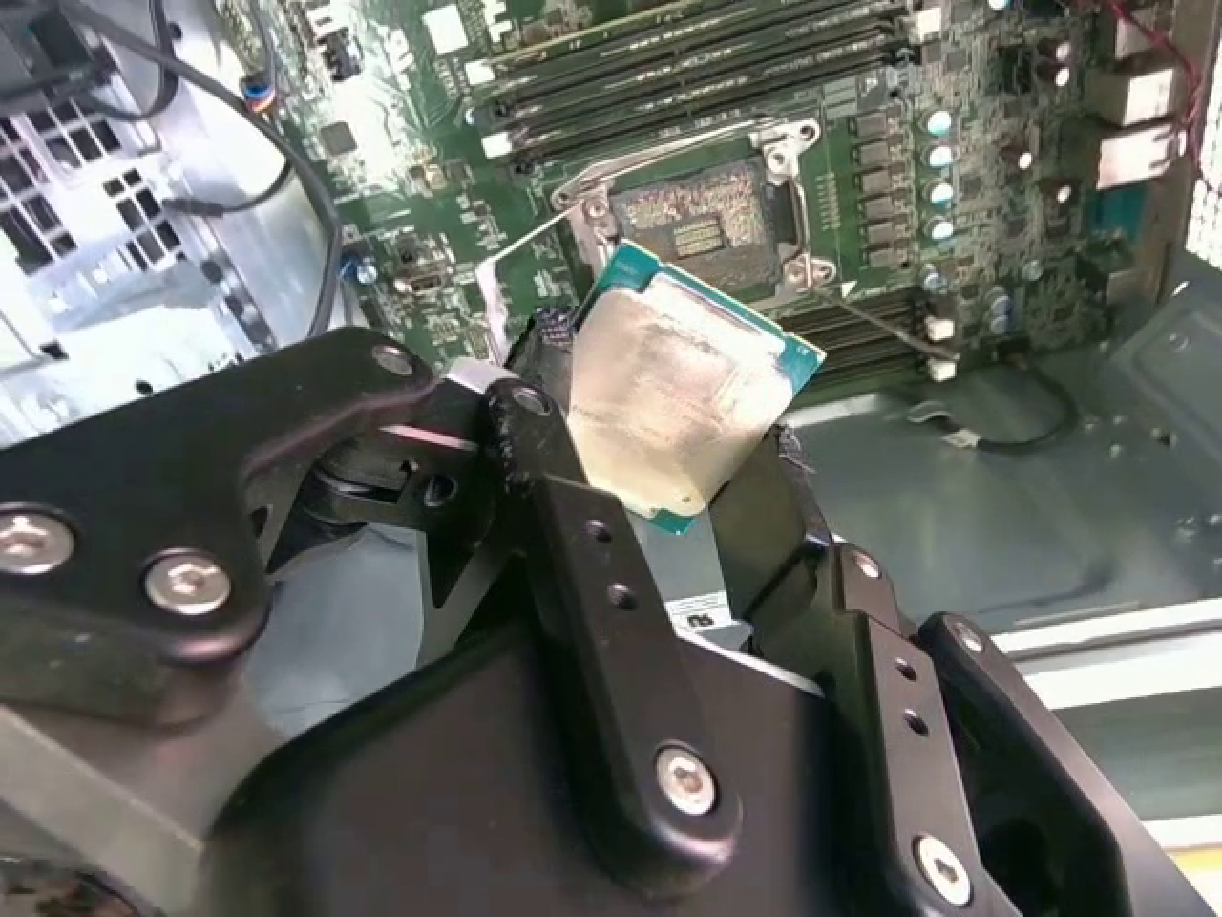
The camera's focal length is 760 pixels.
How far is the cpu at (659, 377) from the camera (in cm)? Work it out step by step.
True size: about 4.4 cm
Edge pixels: (578, 310), (749, 451)
Size in pixels = sqrt((749 - 578)^2 + (451 - 310)^2) = 222 px
Distance from the camera = focal length * true size / size in pixels = 760 * 4.4 / 222 = 15.1 cm
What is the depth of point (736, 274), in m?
0.30
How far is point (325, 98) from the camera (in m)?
0.27
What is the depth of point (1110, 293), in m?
0.28
